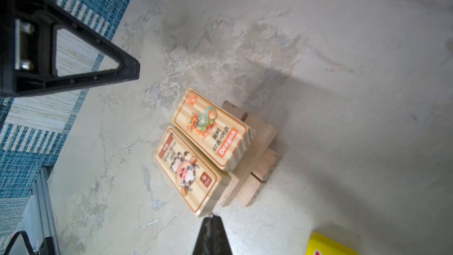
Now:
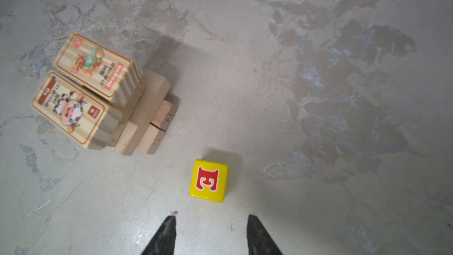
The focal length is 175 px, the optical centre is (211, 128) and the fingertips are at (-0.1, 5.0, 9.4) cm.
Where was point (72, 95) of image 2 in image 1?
[186, 155]
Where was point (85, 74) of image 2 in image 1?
[198, 134]
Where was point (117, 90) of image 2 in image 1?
[230, 159]
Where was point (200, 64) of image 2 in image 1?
[314, 103]
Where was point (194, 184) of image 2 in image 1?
out of view
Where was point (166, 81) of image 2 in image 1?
[274, 130]
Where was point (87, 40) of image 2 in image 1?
[201, 97]
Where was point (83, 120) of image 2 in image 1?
[195, 186]
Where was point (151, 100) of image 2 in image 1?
[255, 152]
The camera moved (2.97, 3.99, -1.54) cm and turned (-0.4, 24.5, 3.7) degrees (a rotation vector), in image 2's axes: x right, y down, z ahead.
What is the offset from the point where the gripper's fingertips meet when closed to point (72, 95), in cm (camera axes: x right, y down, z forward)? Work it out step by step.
In image 1: (186, 155)
Lens distortion: small
Without the rotation = (186, 155) rotated by (0.4, -24.5, -3.7) degrees = (101, 163)
Shift in y = 163 - 95 = 68 px
Pixels from centre = 163 - 128 = 35 px
Depth = (focal length * move down - pixels from centre * move ahead) / shift = (175 * 3.99 - 35 * (-1.54)) / 68 = (698.25 - (-53.9)) / 68 = 752.15 / 68 = 11.1 cm
Right of the camera = (x - centre x) * depth / focal length = (72 - 211) * 11.1 / 175 = -8.8 cm
Down from the camera = (y - centre y) * depth / focal length = (95 - 128) * 11.1 / 175 = -2.1 cm
Offset = (right, down, depth) - fingertips = (-8.8, -2.1, 11.1) - (-0.1, 5.0, 9.4) = (-8.7, -7.1, 1.7) cm
If I closed now, would that point be between the fingertips? no
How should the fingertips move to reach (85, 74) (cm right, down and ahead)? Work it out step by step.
In image 1: (198, 134)
Lens distortion: small
Without the rotation = (198, 134) rotated by (0.4, -24.5, -3.7) degrees = (116, 137)
Shift in y = 137 - 74 = 63 px
Pixels from centre = 137 - 128 = 9 px
Depth = (focal length * move down - pixels from centre * move ahead) / shift = (175 * 3.99 - 9 * (-1.54)) / 63 = (698.25 - (-13.86)) / 63 = 712.11 / 63 = 11.3 cm
Right of the camera: about -8.2 cm
Down from the camera: about -3.3 cm
Offset = (right, down, depth) - fingertips = (-8.2, -3.3, 11.3) - (-0.1, 5.0, 9.4) = (-8.1, -8.3, 1.9) cm
If I closed now, would that point be between the fingertips? no
